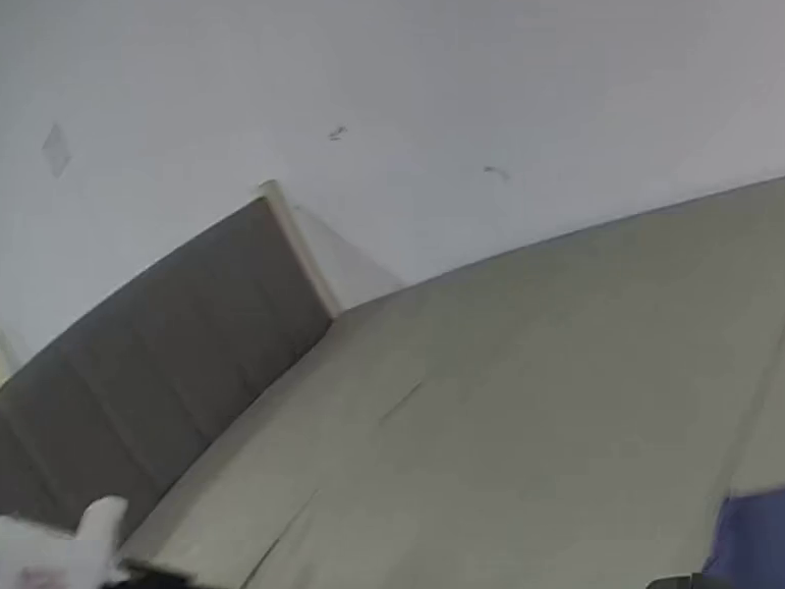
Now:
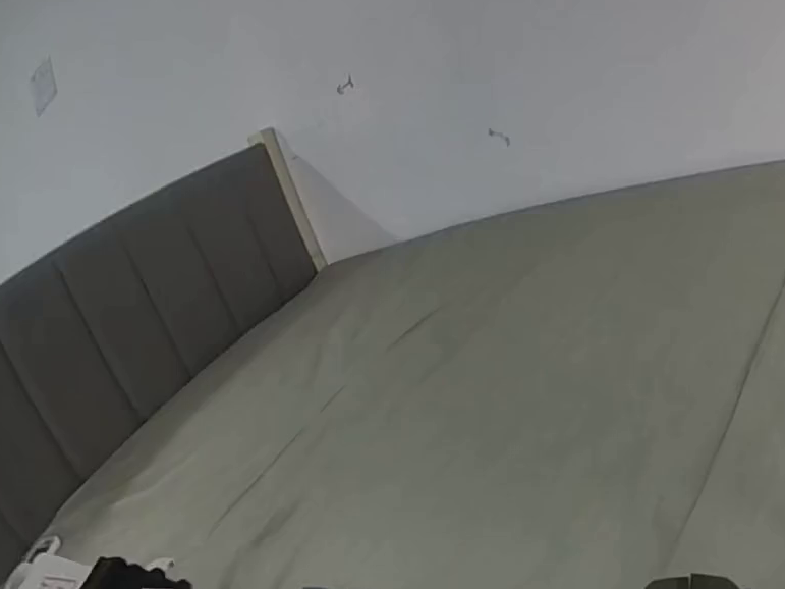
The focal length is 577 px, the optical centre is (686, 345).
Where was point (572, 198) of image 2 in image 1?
[577, 230]
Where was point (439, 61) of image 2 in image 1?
[426, 98]
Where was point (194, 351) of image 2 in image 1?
[212, 416]
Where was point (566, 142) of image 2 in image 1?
[565, 171]
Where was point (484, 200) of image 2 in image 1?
[489, 237]
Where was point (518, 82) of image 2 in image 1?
[508, 112]
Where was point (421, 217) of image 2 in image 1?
[429, 258]
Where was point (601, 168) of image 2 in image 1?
[605, 196]
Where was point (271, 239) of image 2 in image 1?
[282, 293]
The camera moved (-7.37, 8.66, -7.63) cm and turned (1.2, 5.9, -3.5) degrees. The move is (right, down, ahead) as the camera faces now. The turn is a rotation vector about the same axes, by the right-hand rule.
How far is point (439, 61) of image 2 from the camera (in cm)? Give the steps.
Match in image 1: (426, 98)
Lens distortion: too large to triangulate
Depth by eye ~ 103.5 cm
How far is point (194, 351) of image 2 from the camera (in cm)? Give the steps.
Match in image 1: (212, 416)
Lens distortion: too large to triangulate
Depth by eye ~ 86.1 cm
